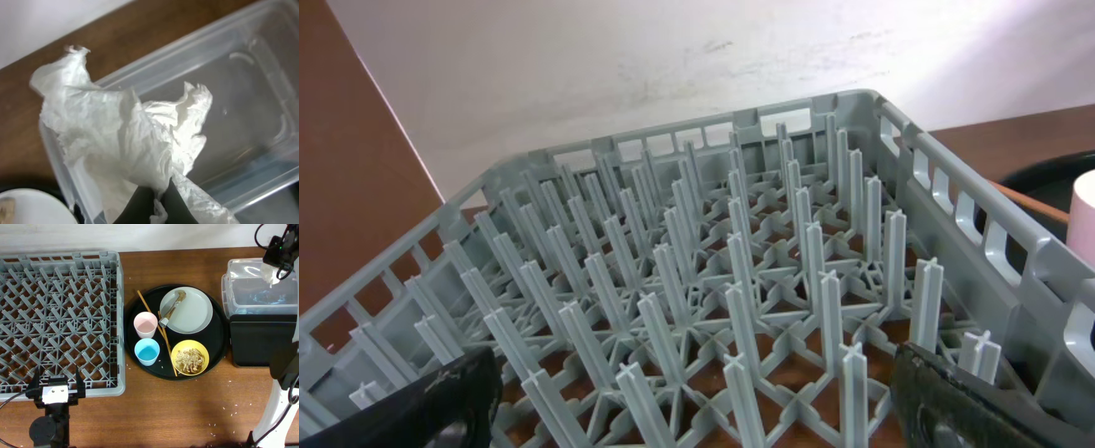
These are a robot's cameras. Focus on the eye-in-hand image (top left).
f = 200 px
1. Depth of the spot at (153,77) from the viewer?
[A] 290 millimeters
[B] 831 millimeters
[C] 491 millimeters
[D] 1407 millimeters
A
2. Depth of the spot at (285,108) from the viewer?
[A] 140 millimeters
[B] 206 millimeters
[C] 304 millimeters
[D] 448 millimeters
C
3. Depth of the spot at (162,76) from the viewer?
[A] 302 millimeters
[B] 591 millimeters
A
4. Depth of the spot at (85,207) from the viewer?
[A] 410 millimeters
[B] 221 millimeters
B
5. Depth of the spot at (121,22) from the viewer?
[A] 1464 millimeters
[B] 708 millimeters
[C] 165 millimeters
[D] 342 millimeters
D
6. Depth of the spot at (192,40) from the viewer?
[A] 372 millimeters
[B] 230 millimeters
B
